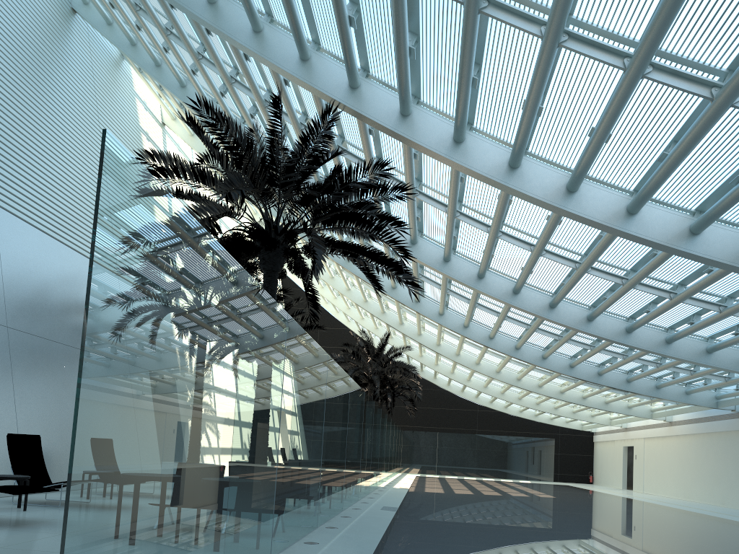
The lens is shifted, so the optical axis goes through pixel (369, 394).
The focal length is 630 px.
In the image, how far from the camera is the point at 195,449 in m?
4.34

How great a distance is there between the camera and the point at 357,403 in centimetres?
1394

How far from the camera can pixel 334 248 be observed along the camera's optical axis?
10436 millimetres

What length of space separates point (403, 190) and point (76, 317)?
893 centimetres

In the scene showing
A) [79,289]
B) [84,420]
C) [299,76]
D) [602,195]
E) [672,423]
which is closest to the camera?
[84,420]

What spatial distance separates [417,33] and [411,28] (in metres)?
0.10

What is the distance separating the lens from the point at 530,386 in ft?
89.8

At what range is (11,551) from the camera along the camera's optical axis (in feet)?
20.5

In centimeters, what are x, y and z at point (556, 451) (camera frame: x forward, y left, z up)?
(3935, -1171, -362)

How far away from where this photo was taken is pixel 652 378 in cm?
2112

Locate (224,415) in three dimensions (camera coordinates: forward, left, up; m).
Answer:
(4.92, 1.14, -0.17)

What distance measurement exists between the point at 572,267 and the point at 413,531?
6.38 m

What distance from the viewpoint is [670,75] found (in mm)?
6668

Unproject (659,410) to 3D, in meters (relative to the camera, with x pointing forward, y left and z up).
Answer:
(25.84, -11.93, -0.66)

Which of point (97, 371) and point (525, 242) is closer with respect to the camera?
point (97, 371)

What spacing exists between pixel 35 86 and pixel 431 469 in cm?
2910

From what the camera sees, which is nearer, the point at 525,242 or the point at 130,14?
the point at 525,242

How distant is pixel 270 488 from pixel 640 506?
16.8 metres

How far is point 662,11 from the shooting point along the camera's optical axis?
5745mm

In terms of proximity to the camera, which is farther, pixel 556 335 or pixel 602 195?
pixel 556 335

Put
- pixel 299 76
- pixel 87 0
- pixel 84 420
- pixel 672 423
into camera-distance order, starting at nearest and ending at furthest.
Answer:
pixel 84 420
pixel 299 76
pixel 87 0
pixel 672 423

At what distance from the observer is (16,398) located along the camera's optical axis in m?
12.2

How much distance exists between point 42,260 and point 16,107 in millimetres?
3419
